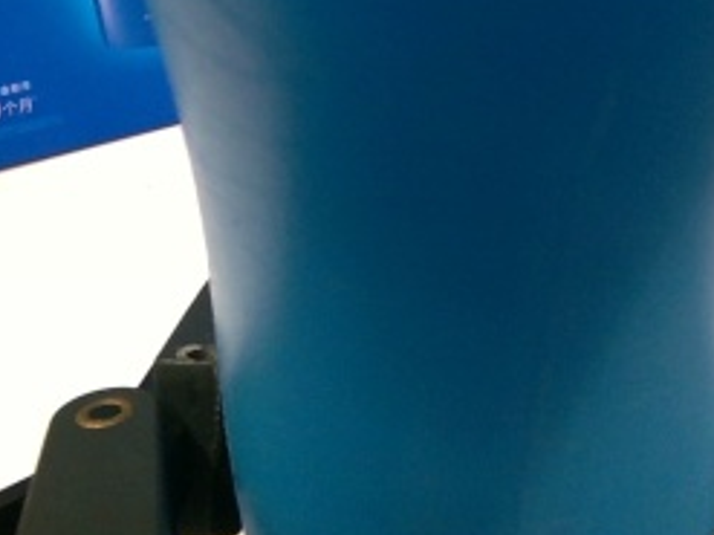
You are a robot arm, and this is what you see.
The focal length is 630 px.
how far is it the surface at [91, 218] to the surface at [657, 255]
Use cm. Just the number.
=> 26
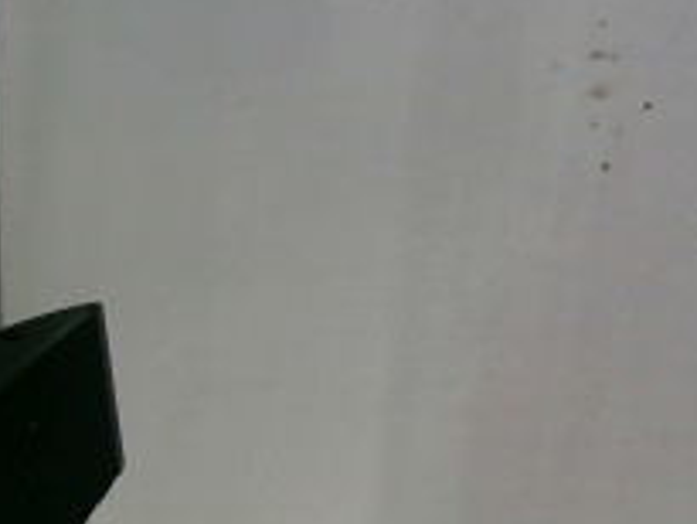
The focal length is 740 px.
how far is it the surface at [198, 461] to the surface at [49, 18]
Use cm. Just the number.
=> 14
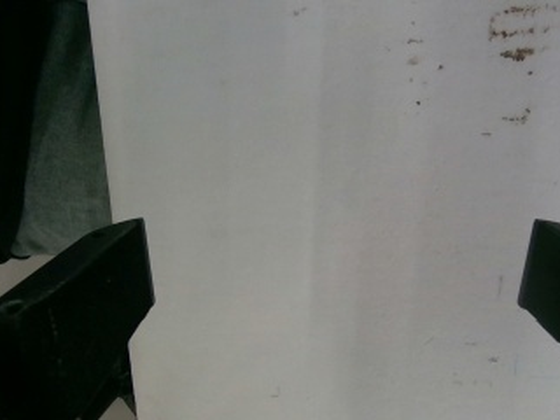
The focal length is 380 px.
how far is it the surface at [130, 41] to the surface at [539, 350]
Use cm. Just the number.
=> 30
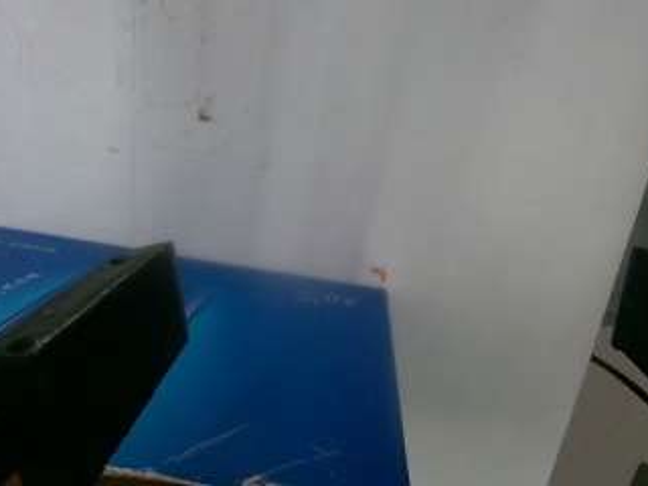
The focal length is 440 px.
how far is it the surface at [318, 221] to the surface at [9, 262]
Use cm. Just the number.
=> 16
